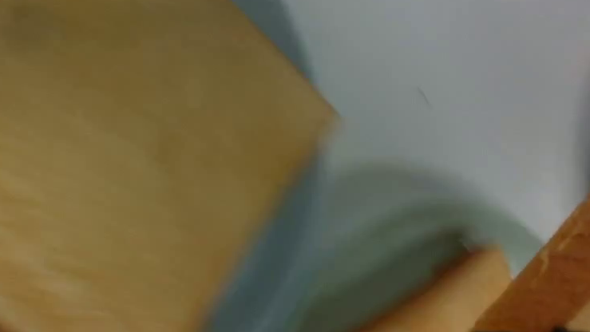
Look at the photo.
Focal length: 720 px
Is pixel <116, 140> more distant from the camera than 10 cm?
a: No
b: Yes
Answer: b
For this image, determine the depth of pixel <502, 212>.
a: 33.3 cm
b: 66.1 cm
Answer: a
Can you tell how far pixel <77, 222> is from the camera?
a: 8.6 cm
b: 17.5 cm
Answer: b
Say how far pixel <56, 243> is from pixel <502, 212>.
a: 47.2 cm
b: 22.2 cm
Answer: b
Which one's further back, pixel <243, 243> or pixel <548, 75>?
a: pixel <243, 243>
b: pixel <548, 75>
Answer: b
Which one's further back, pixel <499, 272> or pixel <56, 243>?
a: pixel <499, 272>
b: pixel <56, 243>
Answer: a
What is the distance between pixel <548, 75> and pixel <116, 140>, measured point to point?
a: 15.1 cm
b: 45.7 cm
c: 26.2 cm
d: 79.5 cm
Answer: c
